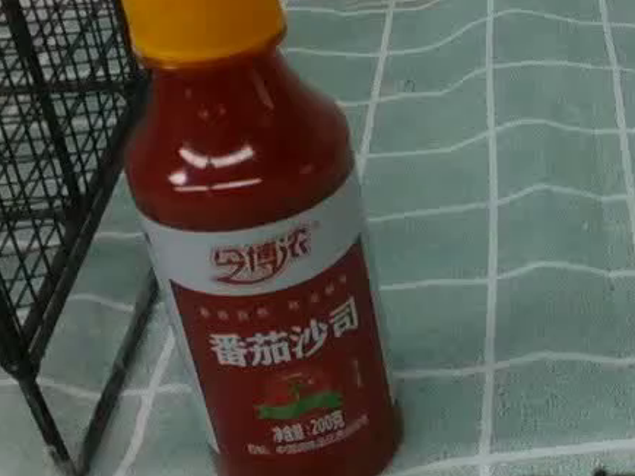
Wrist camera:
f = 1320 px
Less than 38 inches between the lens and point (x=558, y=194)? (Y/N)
Y
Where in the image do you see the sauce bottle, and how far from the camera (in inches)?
(x=262, y=266), 12 inches
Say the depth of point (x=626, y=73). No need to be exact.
Somewhere near 20 inches.
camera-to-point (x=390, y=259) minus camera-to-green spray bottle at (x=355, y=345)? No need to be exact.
I can't spot any green spray bottle.
